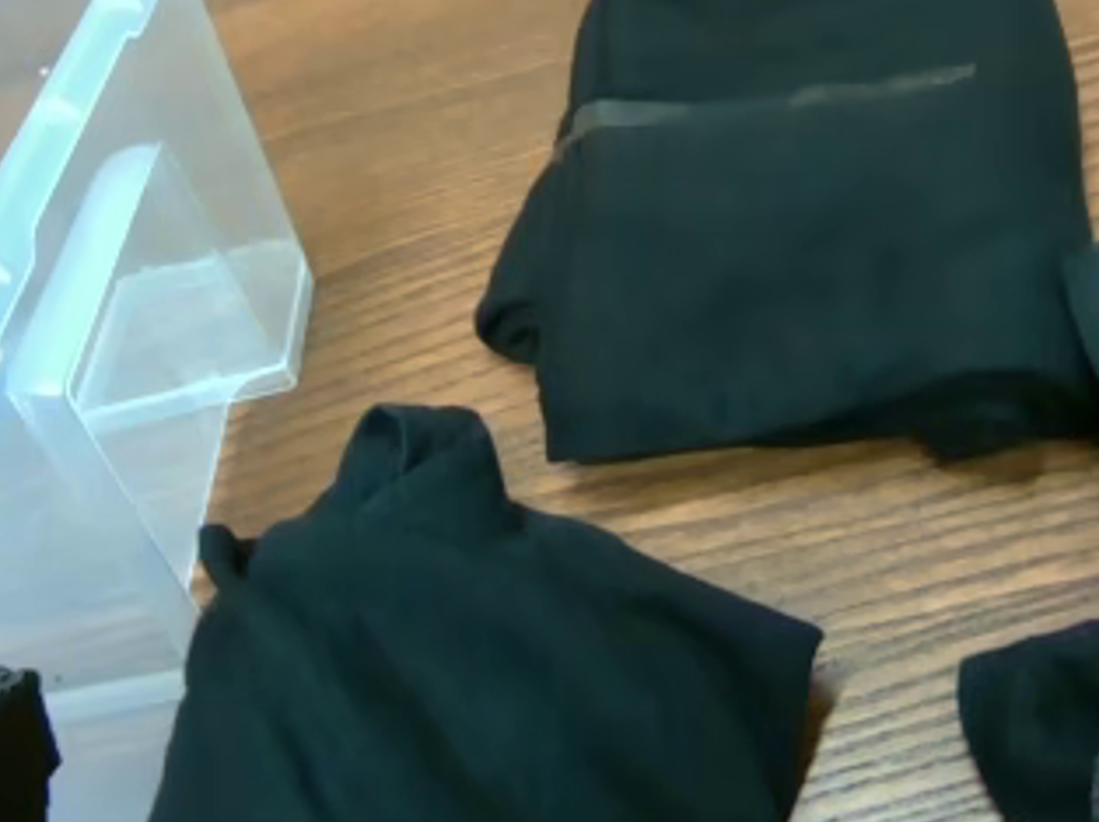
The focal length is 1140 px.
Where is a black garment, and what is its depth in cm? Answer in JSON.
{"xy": [488, 757], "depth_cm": 20.4}
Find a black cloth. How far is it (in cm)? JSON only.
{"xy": [799, 232], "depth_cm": 29.4}
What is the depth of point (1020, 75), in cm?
31.4
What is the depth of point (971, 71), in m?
0.32
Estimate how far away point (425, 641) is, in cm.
22.1
